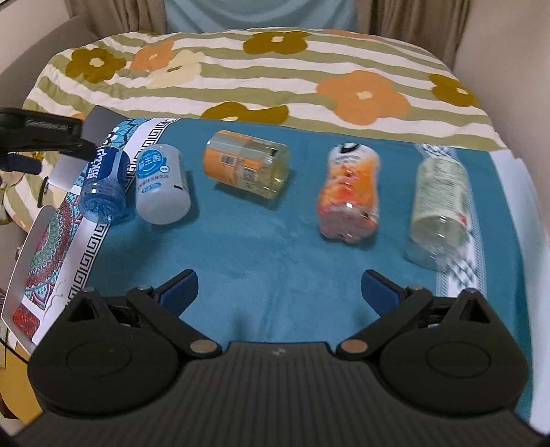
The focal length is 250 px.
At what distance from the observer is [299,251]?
257 mm

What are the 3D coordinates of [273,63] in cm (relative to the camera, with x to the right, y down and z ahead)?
(-1.4, -52.5, 80.6)

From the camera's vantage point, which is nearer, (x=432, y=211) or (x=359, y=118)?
(x=432, y=211)

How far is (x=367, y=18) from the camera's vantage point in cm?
102.3

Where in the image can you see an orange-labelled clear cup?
(248,168)

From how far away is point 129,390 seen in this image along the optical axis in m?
0.036

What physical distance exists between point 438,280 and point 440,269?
13 millimetres

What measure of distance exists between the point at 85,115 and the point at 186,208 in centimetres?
93.1

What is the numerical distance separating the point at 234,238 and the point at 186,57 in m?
0.969

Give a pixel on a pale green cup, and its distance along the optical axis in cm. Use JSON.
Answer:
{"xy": [440, 196], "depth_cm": 21.3}

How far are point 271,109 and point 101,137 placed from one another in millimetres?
498

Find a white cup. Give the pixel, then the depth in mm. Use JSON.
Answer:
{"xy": [162, 189], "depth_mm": 238}

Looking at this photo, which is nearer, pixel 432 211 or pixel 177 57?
pixel 432 211

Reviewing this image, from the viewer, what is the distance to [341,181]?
0.760 feet

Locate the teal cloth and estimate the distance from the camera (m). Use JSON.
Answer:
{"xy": [254, 240], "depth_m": 0.267}

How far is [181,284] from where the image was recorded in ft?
0.363

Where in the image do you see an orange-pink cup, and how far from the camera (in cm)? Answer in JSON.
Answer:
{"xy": [351, 196], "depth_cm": 21.9}

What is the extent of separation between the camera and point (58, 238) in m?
0.279

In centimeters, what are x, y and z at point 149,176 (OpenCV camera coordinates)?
(-13.4, -3.6, 24.3)

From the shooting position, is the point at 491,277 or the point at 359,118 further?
the point at 359,118

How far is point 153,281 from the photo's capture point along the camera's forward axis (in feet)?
0.815

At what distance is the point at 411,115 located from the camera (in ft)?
2.081
